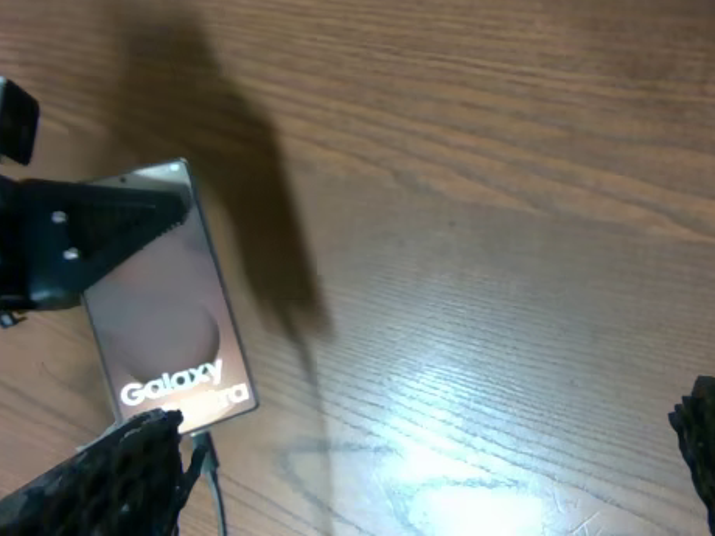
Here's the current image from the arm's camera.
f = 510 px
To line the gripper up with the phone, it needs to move 16cm to the left.
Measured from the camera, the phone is 30cm away.
